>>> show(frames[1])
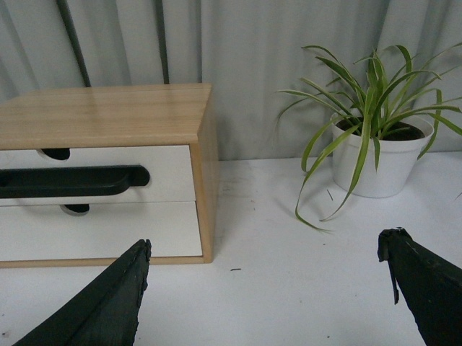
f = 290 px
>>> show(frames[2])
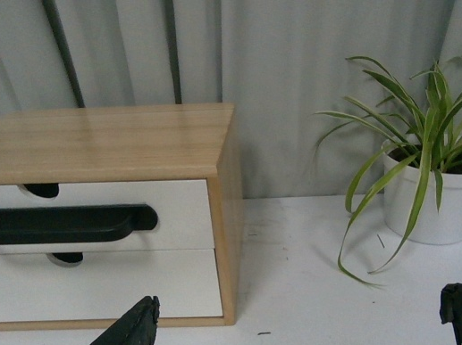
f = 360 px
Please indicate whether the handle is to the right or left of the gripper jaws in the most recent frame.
left
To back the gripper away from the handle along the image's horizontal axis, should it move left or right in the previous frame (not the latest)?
right
